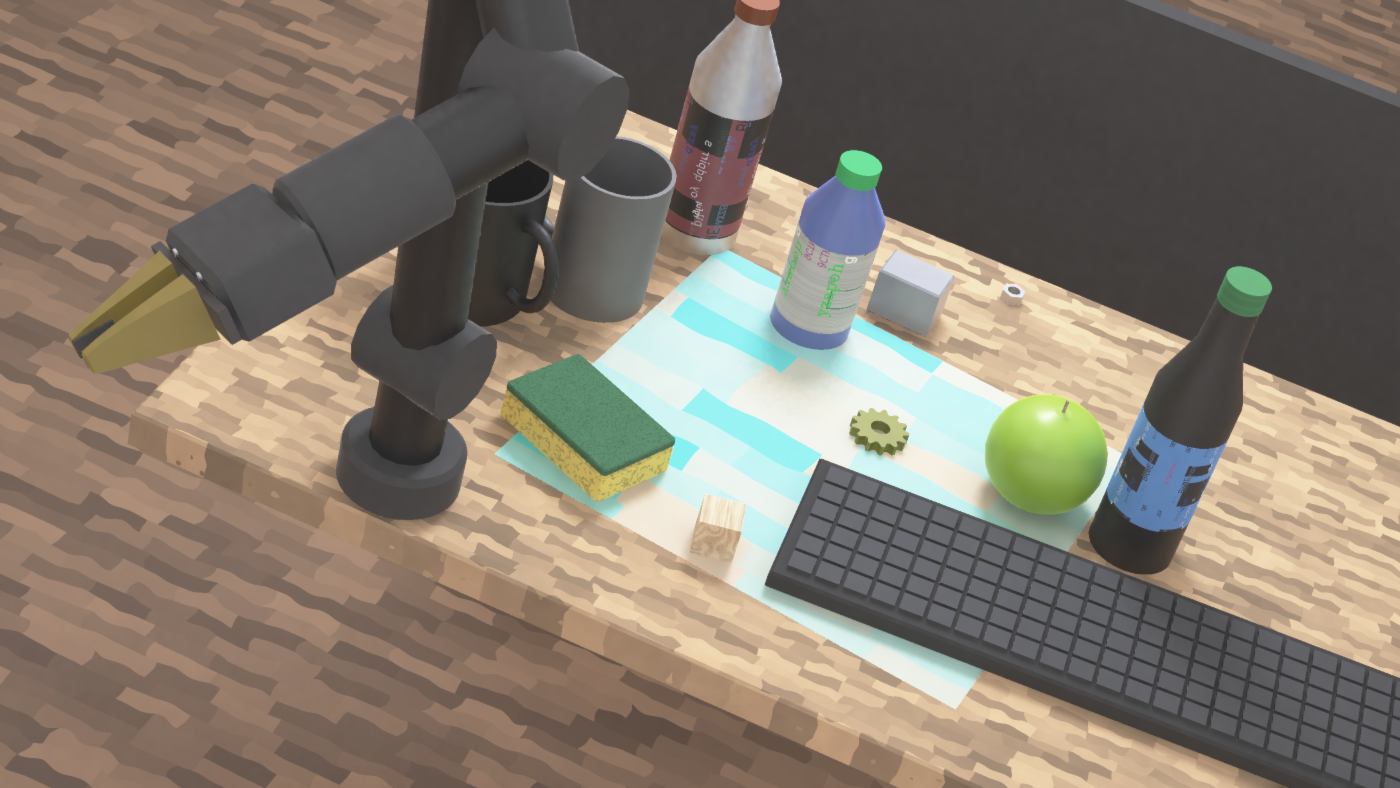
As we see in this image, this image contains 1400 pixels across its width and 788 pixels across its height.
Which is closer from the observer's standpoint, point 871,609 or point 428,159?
point 428,159

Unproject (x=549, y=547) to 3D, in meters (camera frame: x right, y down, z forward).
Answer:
(-0.096, 0.098, 1.630)

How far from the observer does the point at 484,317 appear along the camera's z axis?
1.78 meters

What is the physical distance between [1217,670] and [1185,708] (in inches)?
2.06

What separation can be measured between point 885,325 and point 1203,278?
0.40 m

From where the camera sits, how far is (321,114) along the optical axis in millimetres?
3157

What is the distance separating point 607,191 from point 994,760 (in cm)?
47.4

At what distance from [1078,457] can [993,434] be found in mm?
62

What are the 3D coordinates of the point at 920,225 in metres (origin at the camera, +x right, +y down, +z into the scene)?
(0.193, -0.147, 2.240)

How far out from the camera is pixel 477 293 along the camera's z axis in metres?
1.77

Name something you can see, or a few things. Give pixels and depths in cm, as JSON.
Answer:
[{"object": "sponge", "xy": [587, 427], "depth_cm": 168.2}, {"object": "mug", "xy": [611, 232], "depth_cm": 177.1}]

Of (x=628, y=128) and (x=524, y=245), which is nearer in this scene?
(x=524, y=245)

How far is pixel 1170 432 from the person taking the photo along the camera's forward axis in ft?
5.48

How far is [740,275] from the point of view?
1.90m

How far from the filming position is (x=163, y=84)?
10.271ft

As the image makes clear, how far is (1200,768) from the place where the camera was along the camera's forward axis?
5.278 feet

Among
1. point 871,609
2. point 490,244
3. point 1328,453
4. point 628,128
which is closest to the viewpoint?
point 871,609

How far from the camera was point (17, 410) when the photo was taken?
8.623ft
